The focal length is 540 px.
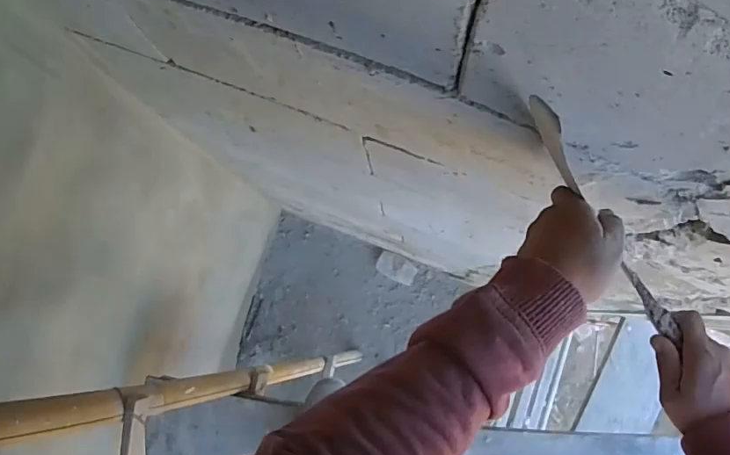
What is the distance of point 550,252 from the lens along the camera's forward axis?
372 millimetres

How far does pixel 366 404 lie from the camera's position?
1.014ft

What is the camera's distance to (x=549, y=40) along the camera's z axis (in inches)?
10.57

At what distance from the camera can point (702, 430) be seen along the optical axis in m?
0.335

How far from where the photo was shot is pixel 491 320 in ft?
1.065

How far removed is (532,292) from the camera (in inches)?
12.95
